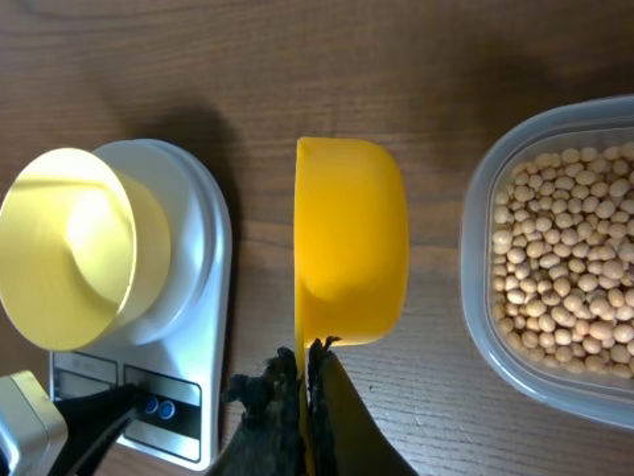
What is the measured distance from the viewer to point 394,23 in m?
0.267

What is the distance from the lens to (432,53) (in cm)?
25.8

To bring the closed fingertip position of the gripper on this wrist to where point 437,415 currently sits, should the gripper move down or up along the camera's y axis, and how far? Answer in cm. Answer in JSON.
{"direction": "down", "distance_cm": 6.6}

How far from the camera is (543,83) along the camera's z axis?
0.237m

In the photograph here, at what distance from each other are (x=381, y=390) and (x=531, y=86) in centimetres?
19.1

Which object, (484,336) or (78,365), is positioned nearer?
(484,336)

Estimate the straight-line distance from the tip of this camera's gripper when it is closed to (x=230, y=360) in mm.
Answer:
209

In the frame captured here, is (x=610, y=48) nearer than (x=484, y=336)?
No

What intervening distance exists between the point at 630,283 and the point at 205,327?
0.222m

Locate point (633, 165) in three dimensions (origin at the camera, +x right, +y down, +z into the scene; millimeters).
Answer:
(128, -29, 180)

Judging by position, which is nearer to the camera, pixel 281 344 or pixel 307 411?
pixel 307 411

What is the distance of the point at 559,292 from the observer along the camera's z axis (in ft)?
0.588

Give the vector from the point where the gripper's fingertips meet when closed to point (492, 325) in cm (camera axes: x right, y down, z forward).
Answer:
(7.7, 0.1, 8.4)

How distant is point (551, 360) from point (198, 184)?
8.48 inches

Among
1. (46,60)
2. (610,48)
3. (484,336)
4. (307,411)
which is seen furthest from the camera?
(46,60)

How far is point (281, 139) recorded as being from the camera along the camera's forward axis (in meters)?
0.288

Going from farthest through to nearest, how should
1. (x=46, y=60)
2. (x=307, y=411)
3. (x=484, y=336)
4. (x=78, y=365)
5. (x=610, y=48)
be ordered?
(x=46, y=60), (x=78, y=365), (x=610, y=48), (x=484, y=336), (x=307, y=411)

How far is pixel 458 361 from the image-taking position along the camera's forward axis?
243 millimetres

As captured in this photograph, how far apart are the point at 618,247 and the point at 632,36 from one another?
123mm

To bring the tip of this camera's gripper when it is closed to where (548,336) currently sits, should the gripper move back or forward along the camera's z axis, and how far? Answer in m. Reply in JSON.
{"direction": "forward", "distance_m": 0.083}

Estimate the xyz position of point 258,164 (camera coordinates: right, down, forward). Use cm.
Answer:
(-4.1, -5.0, 29.2)

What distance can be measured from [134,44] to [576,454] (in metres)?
0.403

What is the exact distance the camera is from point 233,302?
29.3 centimetres

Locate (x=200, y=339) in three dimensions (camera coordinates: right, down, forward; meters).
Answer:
(-0.076, 0.065, 0.274)

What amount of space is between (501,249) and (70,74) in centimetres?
37.4

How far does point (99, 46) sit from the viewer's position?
351mm

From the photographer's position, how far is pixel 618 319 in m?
0.173
